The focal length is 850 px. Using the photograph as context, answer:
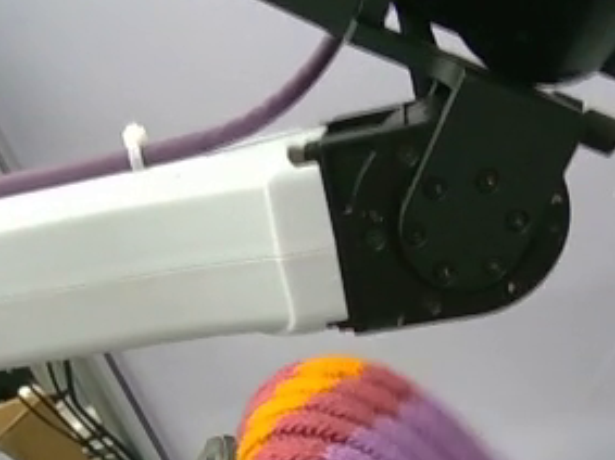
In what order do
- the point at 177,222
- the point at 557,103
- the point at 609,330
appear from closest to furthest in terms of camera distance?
the point at 557,103 < the point at 177,222 < the point at 609,330

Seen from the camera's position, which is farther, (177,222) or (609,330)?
(609,330)

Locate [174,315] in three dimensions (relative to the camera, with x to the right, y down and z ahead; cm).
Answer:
(-4.1, 2.6, 25.8)

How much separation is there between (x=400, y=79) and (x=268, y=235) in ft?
1.056

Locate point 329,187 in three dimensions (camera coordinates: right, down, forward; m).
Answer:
(0.006, -0.011, 0.239)

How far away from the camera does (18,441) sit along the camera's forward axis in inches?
37.77

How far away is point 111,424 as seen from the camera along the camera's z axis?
2.335 feet

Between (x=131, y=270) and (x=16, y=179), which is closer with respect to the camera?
(x=131, y=270)

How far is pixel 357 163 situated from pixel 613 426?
1.356 feet

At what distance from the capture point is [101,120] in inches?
25.00

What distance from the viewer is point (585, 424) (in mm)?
577

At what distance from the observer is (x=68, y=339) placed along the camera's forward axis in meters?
0.265

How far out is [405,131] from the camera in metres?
0.234

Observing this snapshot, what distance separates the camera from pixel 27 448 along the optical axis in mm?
969

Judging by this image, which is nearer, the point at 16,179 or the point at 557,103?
the point at 557,103

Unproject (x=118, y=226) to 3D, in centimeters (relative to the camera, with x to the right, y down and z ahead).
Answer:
(-5.7, -0.1, 25.4)

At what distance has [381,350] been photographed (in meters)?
0.615

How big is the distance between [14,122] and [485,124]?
52.0cm

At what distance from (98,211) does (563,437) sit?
17.15 inches

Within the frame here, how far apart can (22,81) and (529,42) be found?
0.495 meters

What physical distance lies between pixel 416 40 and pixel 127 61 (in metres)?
0.411

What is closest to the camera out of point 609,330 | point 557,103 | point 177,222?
point 557,103

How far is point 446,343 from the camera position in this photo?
0.594 m
